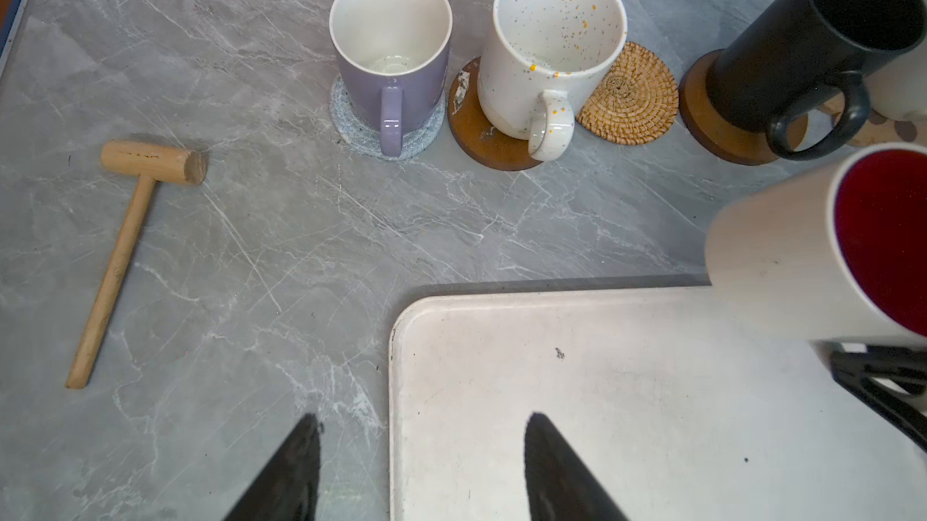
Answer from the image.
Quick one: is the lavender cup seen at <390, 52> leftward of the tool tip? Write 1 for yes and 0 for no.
1
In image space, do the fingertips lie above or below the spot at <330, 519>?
above
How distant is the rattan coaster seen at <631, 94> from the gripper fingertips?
about 14.2 inches
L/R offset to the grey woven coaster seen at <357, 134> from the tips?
left 2.4 inches
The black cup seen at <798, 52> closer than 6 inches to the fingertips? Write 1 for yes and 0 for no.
0
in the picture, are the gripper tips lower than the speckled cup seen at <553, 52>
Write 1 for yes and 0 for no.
1
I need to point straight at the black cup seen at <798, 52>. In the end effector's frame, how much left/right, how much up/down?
right 10.5 inches, up 2.4 inches
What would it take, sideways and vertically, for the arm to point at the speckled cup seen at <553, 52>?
right 4.4 inches, up 2.2 inches
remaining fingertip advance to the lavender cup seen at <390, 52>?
about 12.2 inches
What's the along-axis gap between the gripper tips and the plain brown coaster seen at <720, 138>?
about 10.6 inches
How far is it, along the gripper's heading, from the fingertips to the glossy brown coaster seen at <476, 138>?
about 10.4 inches
